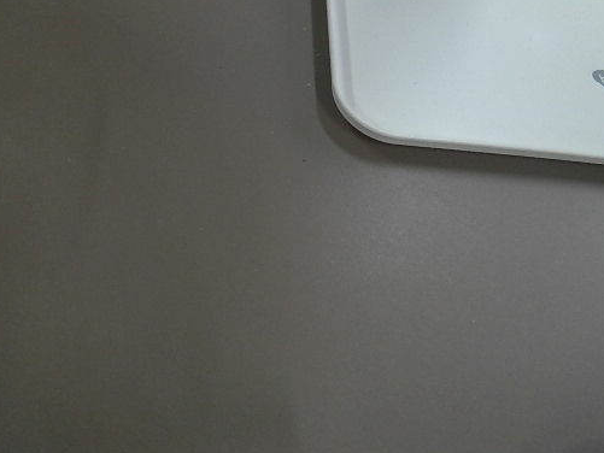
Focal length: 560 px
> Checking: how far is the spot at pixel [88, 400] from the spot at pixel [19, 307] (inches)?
~1.9 inches
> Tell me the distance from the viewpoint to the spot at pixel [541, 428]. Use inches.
~10.0 inches
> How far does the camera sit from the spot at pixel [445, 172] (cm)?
~31.2 centimeters
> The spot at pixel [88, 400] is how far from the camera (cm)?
~22.5 centimeters
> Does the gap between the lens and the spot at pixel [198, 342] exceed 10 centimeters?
Yes
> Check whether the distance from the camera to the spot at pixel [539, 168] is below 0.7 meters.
Yes
